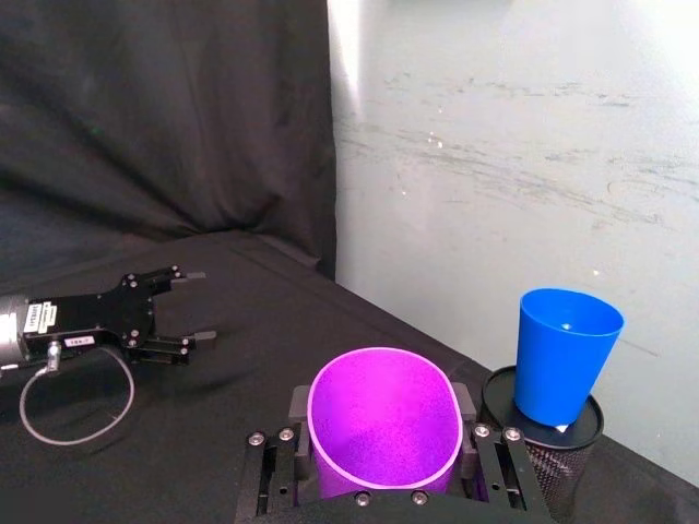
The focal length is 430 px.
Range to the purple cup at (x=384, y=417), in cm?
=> 16.9 cm
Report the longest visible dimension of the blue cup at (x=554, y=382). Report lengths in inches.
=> 3.7 in
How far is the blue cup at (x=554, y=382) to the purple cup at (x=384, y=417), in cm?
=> 16.5 cm
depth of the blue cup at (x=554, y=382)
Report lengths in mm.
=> 280 mm
